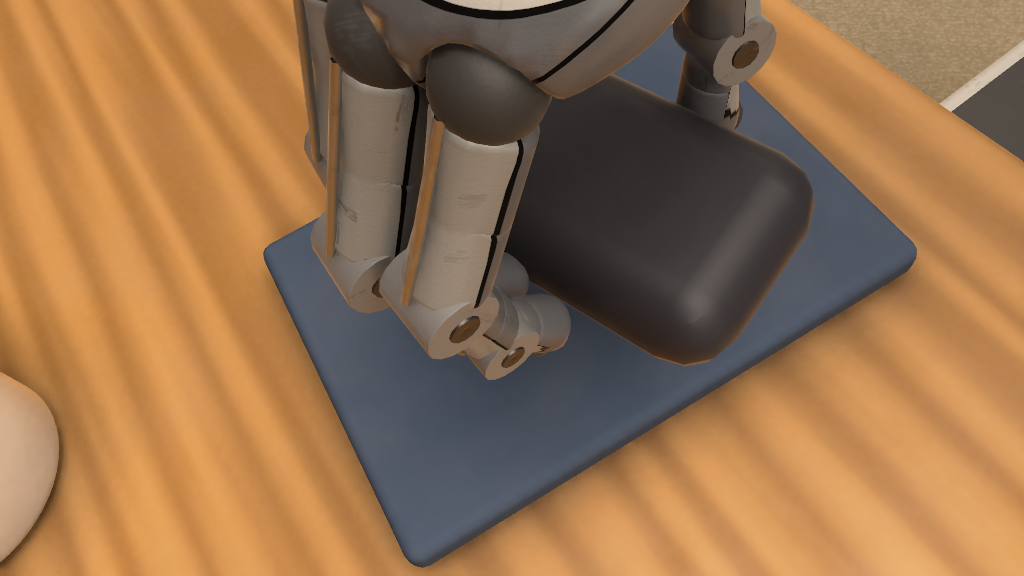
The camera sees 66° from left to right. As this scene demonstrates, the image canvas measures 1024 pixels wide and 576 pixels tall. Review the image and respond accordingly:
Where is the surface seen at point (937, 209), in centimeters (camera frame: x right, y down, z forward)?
(15.6, -2.9, 29.2)

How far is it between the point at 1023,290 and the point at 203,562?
0.295 metres

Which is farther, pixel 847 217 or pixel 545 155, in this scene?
pixel 847 217

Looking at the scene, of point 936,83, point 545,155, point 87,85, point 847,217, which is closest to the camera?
point 545,155

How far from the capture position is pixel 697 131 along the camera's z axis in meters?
0.197

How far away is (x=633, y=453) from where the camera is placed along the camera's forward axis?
26.7 cm

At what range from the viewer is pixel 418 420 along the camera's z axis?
26.7 cm

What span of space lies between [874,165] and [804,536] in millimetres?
145

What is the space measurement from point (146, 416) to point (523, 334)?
0.197 meters

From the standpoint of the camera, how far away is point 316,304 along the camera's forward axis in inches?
11.58

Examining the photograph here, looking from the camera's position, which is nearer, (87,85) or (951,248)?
(951,248)

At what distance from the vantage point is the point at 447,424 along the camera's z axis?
26.4 centimetres

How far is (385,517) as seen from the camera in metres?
0.269

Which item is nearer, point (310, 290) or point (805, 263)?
point (805, 263)

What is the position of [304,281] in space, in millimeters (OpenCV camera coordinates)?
(-78, -2, 300)

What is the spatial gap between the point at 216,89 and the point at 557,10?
12.64 inches

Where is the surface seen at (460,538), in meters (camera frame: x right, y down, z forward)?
(-0.016, 0.079, 0.250)

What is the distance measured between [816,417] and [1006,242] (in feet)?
0.317

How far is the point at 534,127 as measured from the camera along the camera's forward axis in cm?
11.3

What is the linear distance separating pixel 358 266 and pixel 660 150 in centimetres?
8.4

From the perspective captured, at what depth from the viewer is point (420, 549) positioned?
247 mm

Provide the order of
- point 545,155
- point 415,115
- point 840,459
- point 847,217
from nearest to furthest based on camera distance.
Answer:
point 415,115, point 545,155, point 840,459, point 847,217

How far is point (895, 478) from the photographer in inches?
9.85
